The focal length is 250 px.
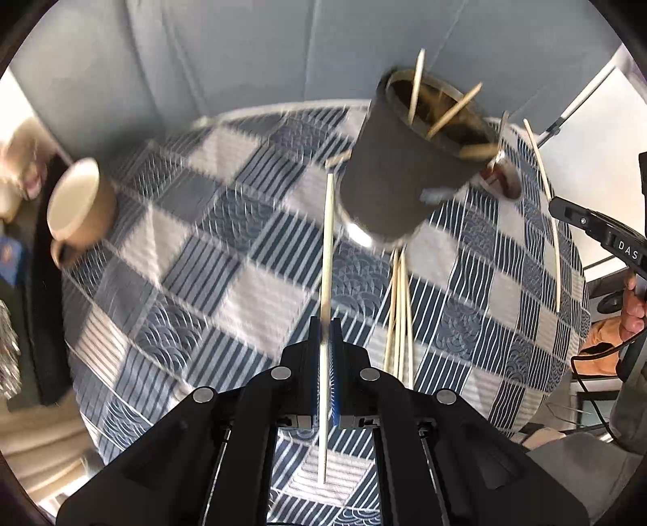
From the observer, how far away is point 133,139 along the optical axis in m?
0.254

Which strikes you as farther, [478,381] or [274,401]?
[478,381]

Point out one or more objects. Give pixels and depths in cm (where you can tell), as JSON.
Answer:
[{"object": "beige mug", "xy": [79, 206]}, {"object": "black holder cup", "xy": [400, 178], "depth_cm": 18.5}, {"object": "pale wooden chopstick", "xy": [328, 243]}, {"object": "blue-and-white patterned cloth", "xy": [194, 263], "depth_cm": 25.5}]

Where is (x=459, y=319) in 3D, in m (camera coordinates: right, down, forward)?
(0.178, 0.073, 0.283)

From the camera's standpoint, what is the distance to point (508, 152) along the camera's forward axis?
421mm

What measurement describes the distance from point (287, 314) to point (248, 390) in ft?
0.621

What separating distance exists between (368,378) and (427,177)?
15.5 cm

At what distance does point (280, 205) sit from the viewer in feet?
0.954

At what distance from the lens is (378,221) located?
0.837ft

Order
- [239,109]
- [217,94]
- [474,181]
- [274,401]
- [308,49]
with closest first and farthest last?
[274,401] → [308,49] → [217,94] → [239,109] → [474,181]

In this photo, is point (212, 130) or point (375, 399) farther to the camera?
point (212, 130)

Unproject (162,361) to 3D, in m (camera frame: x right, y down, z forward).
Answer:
(-0.175, 0.107, 0.217)

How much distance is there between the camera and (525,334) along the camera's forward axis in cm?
29.1

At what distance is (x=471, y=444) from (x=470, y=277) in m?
0.310

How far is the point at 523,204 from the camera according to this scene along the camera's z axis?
0.375 meters

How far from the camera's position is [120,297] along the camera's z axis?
0.742ft

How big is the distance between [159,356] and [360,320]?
230 mm

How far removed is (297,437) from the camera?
8.55 inches
